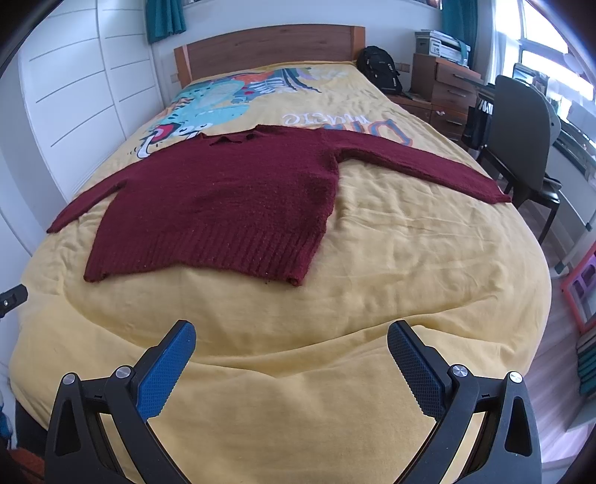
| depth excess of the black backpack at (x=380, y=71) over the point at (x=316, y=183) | 889 mm |
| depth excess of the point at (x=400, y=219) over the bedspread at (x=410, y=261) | 48 mm |
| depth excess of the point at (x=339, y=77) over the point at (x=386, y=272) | 870 mm |
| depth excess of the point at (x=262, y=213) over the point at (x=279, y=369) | 119 mm |
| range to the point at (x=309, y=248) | 291 mm |
